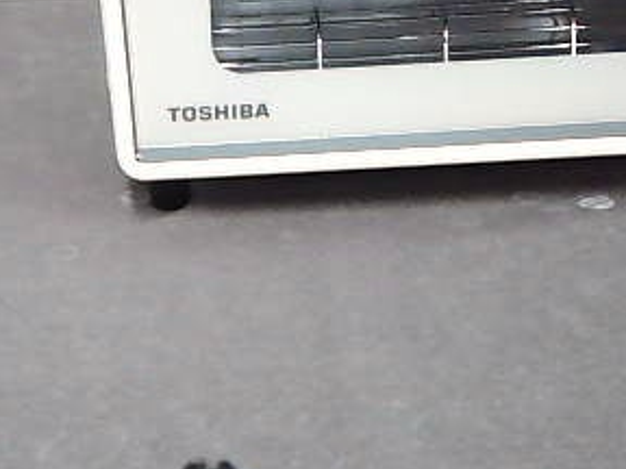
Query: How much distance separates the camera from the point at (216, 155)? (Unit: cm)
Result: 41.0 centimetres or so.
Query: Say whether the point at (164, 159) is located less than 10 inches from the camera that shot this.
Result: No.
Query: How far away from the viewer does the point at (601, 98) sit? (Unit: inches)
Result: It's roughly 16.6 inches from the lens.
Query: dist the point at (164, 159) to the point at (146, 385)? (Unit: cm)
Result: That's roughly 11.2 centimetres.
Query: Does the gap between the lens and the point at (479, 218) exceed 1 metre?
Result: No.
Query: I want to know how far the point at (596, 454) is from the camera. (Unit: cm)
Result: Estimated at 30.8 centimetres.
